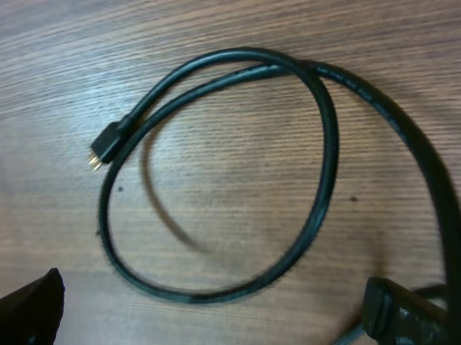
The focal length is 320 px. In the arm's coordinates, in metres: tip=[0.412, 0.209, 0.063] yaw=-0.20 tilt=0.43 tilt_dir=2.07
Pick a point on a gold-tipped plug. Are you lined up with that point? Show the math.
Gold-tipped plug: at (95, 162)
Spot straight below the gripper: (258, 230)
Error right in the image ≈ -0.100 m
Error up in the image ≈ 0.033 m
Image right, in the arm's axes = (cos(yaw), sin(yaw)) = (cos(-0.20), sin(-0.20)) = (0.980, -0.199)
Image up, in the arm's axes = (-sin(yaw), cos(yaw)) = (0.199, 0.980)
Move = error right × image right + error up × image up = -0.100 × (0.980, -0.199) + 0.033 × (0.199, 0.980) = (-0.091, 0.052) m
Goal = tip + move = (0.412, 0.209) + (-0.091, 0.052) = (0.321, 0.261) m
Length of the move = √((-0.091)² + 0.052²) = 0.105 m
Lined up (within 0.02 m)? 0.105 ≥ 0.02, so no
